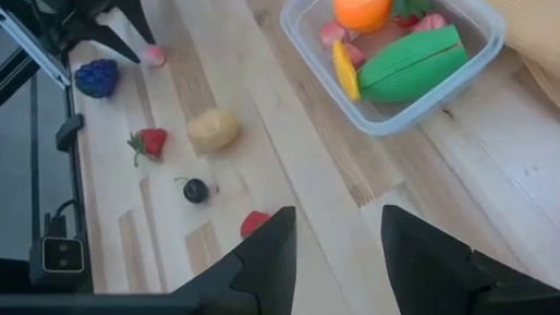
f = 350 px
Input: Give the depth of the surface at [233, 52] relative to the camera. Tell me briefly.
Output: 16.9 inches.
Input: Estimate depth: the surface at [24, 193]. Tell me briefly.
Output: Looks like 91.2 inches.
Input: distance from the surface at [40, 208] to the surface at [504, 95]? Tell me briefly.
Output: Estimated: 98.3 inches.
